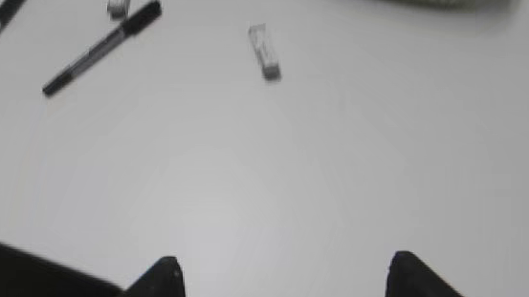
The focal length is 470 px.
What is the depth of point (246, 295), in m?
0.337
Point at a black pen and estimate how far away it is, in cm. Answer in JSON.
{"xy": [150, 11], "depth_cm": 44.8}
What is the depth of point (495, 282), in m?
0.347
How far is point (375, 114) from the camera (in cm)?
41.4
